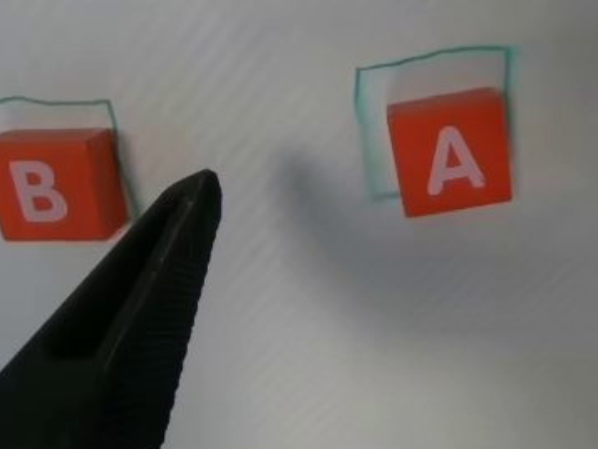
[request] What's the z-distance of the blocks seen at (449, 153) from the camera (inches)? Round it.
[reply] 5 inches
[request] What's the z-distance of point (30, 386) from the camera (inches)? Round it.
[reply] 3 inches
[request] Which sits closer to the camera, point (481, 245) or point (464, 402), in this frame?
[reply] Point (481, 245)
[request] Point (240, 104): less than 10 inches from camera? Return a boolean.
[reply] True
